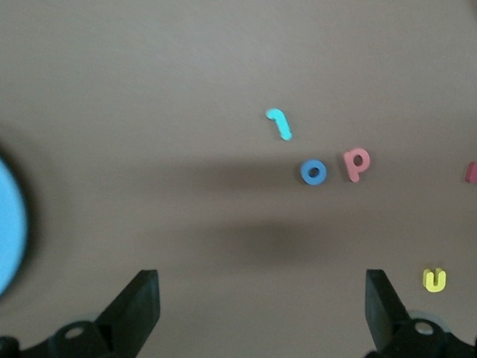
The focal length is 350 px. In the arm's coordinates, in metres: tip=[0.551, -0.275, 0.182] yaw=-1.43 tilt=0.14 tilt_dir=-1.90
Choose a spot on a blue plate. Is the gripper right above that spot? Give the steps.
Blue plate: at (9, 215)
Where the gripper would land: (251, 179)
Gap right in the image ~ -0.213 m
Gap up in the image ~ -0.015 m
Image right, in the arm's axes = (cos(yaw), sin(yaw)) = (cos(-1.43), sin(-1.43)) = (0.140, -0.990)
Image up, in the arm's axes = (-sin(yaw), cos(yaw)) = (0.990, 0.140)
Move = gap right * image right + gap up * image up = -0.213 * (0.140, -0.990) + (-0.015) * (0.990, 0.140) = (-0.045, 0.209) m
Goal = tip + move = (0.551, -0.275) + (-0.045, 0.209) = (0.506, -0.066) m
Length of the move = sqrt((-0.045)**2 + 0.209**2) = 0.214 m
Lined up (within 0.02 m)? 0.214 >= 0.02, so no
